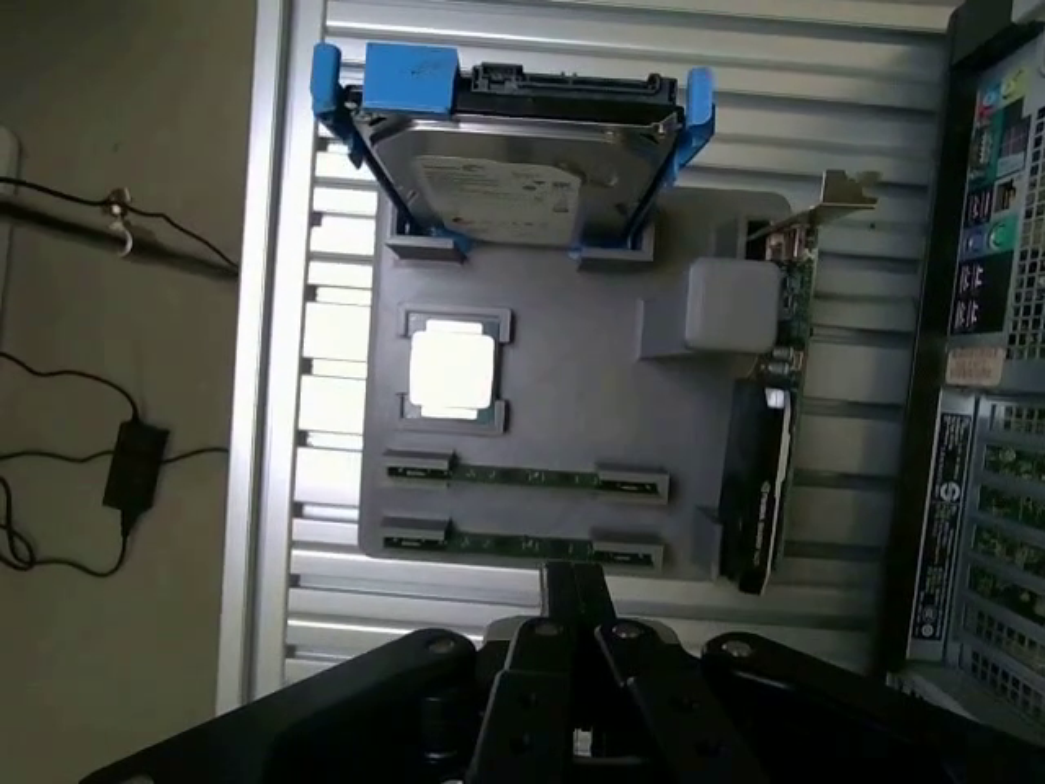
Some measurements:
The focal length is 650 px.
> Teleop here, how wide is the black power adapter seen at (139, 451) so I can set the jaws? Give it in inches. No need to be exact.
4
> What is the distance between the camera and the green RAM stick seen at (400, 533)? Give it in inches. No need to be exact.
13
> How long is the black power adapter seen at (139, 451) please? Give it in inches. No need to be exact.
8
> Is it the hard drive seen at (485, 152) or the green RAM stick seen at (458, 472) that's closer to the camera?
hard drive
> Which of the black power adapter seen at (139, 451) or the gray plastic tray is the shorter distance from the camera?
gray plastic tray
